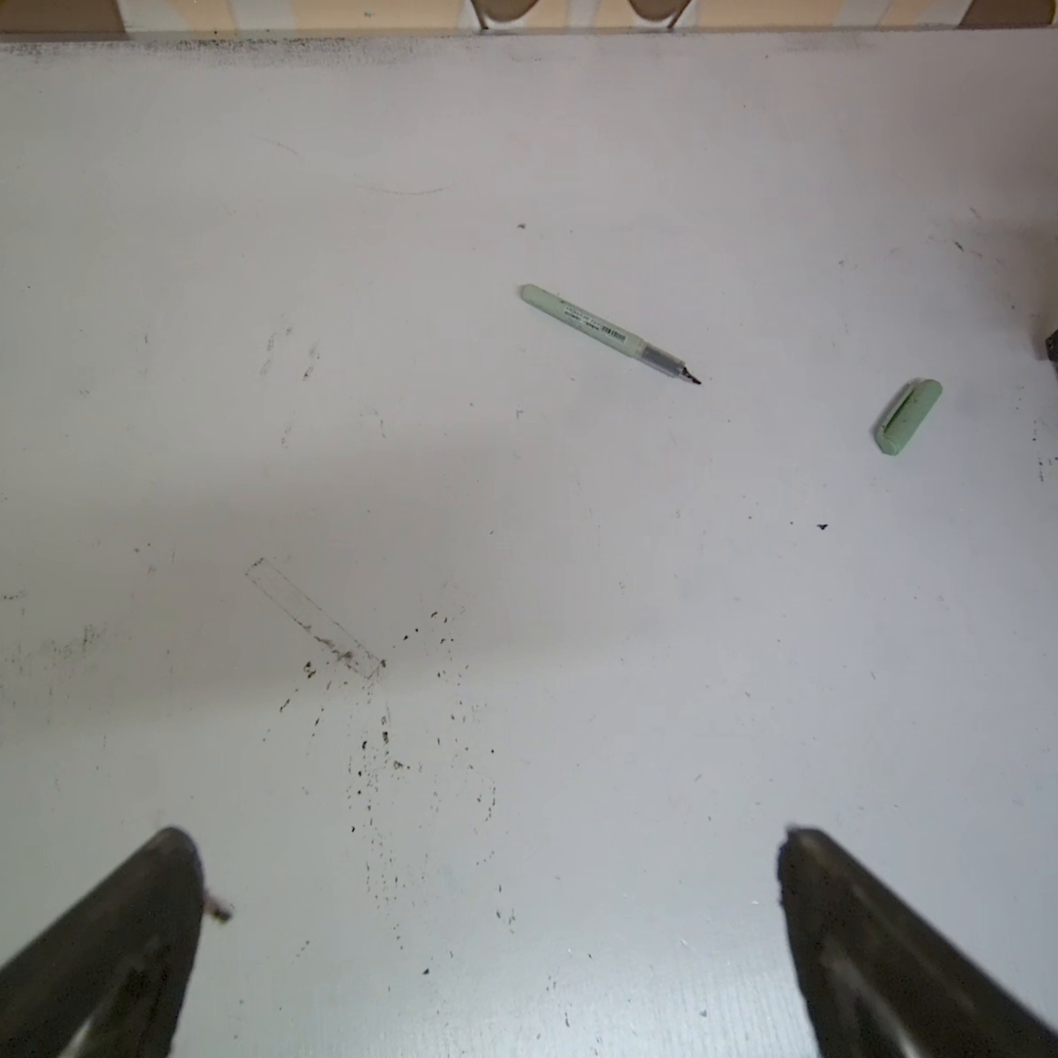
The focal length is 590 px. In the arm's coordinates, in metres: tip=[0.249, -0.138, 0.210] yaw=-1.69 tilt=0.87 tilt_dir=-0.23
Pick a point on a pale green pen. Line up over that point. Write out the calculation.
Pale green pen: at (539, 299)
Going straight down, the gripper lands at: (442, 814)
Offset right in the picture ≈ 0.052 m
Offset up in the picture ≈ 0.275 m
Picture right, in the arm's axes = (cos(yaw), sin(yaw)) = (cos(-1.69), sin(-1.69)) = (-0.119, -0.993)
Picture up, in the arm's axes = (-sin(yaw), cos(yaw)) = (0.993, -0.119)
Move = offset right × picture right + offset up × picture up = 0.052 × (-0.119, -0.993) + 0.275 × (0.993, -0.119) = (0.267, -0.084) m
New position = tip + move = (0.249, -0.138) + (0.267, -0.084) = (0.516, -0.222) m
Length of the move = √(0.267² + (-0.084)²) = 0.280 m
Lined up before moving (within 0.02 m)? 0.280 ≥ 0.02, so no
